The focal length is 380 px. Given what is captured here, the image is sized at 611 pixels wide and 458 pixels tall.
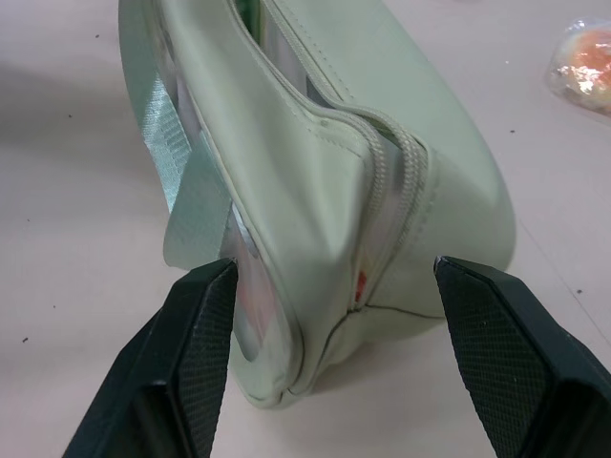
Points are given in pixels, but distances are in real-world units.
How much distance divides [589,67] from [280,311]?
0.434 m

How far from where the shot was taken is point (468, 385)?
86 millimetres

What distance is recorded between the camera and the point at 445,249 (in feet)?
0.382

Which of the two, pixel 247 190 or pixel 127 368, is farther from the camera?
pixel 247 190

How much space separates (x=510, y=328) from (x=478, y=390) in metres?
0.020

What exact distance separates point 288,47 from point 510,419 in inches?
4.83

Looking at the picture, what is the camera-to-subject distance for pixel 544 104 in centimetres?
37.0

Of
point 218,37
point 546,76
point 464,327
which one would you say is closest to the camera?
point 464,327

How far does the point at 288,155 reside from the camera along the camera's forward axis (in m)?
0.104

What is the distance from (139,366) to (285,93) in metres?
0.085

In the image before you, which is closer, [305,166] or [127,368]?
[127,368]

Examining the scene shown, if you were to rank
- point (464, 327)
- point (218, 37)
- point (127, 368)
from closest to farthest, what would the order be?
point (127, 368)
point (464, 327)
point (218, 37)

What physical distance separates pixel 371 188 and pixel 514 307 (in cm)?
4.1

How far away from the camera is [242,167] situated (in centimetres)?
10.2

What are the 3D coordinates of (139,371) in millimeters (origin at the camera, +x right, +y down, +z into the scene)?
(-26, 23, 60)

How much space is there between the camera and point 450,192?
0.342 ft

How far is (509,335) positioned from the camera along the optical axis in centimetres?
6.9

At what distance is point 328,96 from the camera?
4.74 inches

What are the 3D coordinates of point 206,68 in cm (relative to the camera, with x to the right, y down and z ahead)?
(-3.0, -5.0, 11.8)

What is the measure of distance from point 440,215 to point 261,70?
70 mm

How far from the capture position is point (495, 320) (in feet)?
0.243

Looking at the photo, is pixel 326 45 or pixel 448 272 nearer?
pixel 448 272

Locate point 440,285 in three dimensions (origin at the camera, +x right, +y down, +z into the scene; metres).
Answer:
(0.038, 0.015, 0.103)
